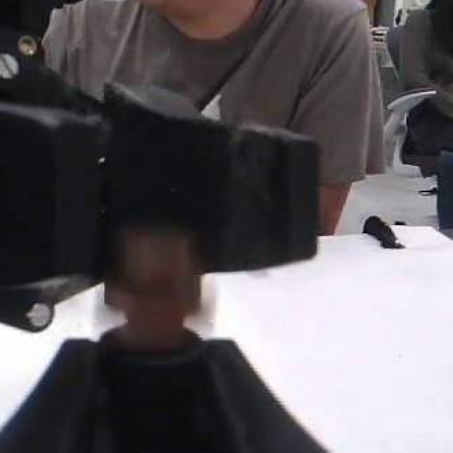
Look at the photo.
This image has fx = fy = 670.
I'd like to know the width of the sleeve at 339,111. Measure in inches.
3.5 inches
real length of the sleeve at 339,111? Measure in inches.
6.5 inches
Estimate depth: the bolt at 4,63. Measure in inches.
7.0 inches
